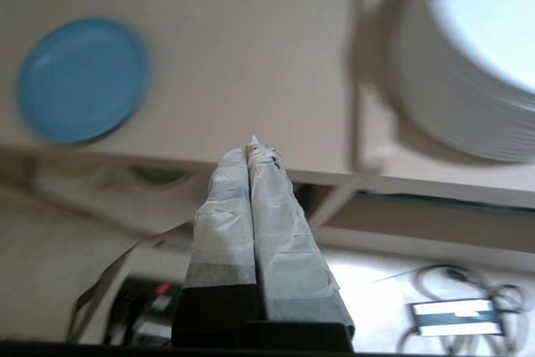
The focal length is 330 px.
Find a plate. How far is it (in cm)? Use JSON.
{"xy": [80, 77], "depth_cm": 46.9}
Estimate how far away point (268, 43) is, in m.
0.440
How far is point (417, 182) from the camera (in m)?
0.367
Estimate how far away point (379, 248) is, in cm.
101.8
